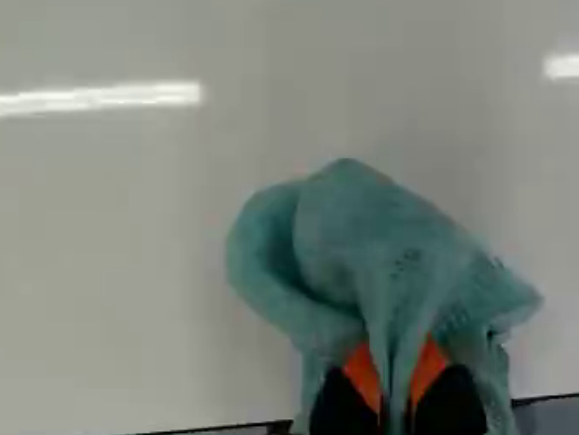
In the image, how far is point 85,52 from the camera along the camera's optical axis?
29.1cm

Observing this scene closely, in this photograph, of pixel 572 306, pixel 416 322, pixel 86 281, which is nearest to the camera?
pixel 416 322

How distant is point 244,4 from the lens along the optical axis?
27.1 cm

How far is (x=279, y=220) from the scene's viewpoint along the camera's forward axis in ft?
0.68

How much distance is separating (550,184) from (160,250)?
23.2 centimetres

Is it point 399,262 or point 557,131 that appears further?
point 557,131

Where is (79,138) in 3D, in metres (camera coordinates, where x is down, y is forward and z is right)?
(-0.043, 0.285, -0.118)

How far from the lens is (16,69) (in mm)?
300

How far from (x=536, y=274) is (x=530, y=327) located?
32 mm

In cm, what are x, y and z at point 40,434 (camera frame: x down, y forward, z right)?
(13.2, 27.0, -14.8)

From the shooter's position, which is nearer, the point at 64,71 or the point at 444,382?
the point at 444,382

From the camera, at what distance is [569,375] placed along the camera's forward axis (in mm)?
201

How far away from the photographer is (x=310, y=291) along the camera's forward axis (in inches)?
7.60

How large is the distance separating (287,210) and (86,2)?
7.32 inches

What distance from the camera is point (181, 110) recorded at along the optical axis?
0.895 feet

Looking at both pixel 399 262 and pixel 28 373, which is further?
pixel 28 373

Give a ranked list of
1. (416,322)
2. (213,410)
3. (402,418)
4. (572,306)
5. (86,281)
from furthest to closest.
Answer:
(86,281) > (213,410) > (572,306) > (416,322) > (402,418)

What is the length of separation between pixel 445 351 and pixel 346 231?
0.231ft

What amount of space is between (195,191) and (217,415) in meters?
0.13

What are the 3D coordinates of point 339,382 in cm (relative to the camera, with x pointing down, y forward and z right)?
(5.7, 13.6, 1.6)

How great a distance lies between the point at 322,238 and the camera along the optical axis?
0.621 feet

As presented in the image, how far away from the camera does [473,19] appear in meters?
0.24

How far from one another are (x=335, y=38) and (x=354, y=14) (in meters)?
0.02
